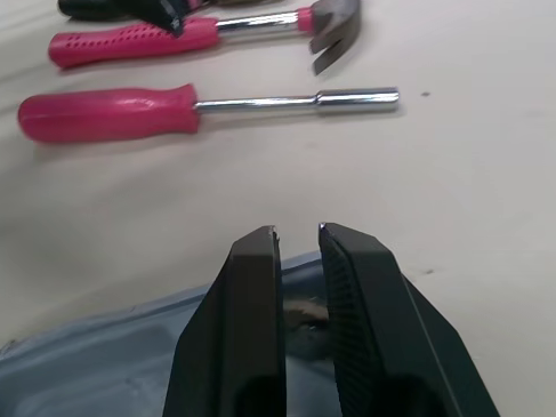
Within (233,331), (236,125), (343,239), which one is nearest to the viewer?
(233,331)

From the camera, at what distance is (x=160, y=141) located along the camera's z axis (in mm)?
218

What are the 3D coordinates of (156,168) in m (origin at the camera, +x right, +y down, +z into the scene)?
(-0.058, -0.019, 0.209)

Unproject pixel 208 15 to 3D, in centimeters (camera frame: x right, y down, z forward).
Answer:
(-4.6, -12.8, 29.0)

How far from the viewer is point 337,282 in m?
0.08

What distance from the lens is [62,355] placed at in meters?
0.13

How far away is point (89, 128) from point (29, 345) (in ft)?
0.40

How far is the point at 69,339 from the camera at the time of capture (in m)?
0.13

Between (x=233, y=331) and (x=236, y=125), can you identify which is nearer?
(x=233, y=331)

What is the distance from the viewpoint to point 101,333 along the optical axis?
0.414ft

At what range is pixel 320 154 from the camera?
0.655 ft

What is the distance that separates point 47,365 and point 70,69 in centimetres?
20.9

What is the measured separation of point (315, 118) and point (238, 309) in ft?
0.52

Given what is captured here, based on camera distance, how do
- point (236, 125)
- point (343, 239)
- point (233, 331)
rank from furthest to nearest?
point (236, 125)
point (343, 239)
point (233, 331)

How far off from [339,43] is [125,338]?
178mm

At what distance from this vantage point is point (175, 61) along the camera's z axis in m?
0.26

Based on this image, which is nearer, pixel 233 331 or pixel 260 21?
pixel 233 331

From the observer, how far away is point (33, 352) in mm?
125

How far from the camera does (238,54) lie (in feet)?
0.83

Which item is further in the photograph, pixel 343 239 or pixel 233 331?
pixel 343 239

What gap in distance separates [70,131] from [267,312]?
0.19 meters

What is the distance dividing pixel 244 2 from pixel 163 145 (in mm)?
125

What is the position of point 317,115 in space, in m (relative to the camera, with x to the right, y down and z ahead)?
(0.019, -0.044, 0.213)
